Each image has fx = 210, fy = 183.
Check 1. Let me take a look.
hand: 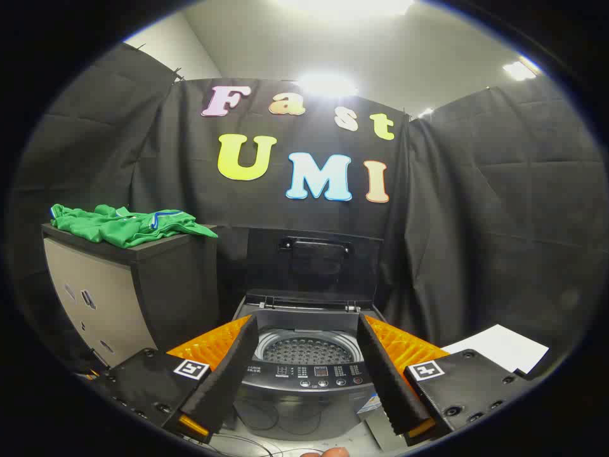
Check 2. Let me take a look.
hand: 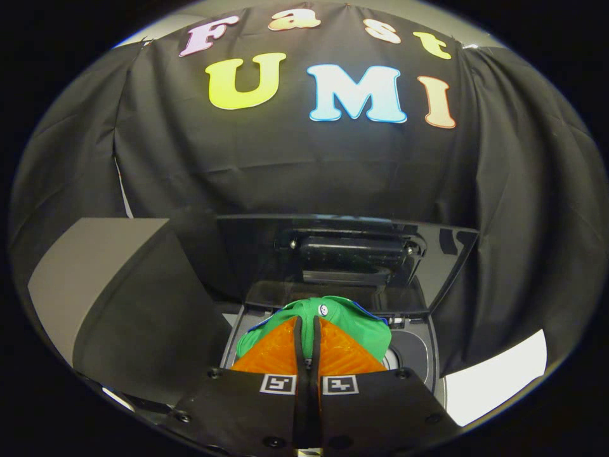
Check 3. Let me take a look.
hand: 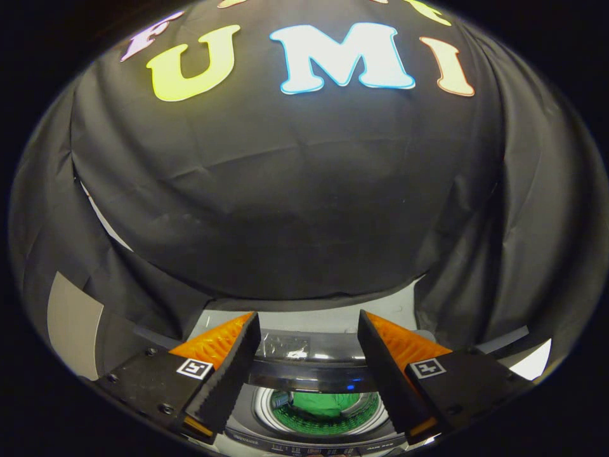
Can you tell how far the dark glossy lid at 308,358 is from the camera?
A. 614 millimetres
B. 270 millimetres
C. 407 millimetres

B.

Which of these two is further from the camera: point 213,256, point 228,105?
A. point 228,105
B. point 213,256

B.

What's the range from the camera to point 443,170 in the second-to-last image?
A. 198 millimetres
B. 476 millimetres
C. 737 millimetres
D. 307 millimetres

C.

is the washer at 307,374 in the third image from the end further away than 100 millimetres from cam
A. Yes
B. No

A.

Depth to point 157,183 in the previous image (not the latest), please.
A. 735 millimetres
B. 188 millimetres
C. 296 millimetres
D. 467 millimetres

A.

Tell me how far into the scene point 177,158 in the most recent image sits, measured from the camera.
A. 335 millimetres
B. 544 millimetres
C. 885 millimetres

B.

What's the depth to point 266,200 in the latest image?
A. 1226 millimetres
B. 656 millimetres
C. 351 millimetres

B.

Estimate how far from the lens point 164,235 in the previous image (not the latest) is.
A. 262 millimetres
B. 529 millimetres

A.

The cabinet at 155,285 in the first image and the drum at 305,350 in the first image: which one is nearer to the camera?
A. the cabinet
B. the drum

A.

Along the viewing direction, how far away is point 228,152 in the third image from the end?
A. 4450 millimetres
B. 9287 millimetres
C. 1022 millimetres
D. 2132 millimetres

C.

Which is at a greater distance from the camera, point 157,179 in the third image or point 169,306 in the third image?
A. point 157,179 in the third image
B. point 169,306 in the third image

B.

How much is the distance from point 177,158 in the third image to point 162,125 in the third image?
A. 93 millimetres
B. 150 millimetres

B.

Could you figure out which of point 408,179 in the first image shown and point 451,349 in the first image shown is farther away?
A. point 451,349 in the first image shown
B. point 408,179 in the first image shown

B.

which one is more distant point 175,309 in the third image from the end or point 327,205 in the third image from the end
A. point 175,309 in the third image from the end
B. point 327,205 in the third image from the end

B.

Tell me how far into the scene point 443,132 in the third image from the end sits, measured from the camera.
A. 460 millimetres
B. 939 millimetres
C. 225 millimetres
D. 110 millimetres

B.

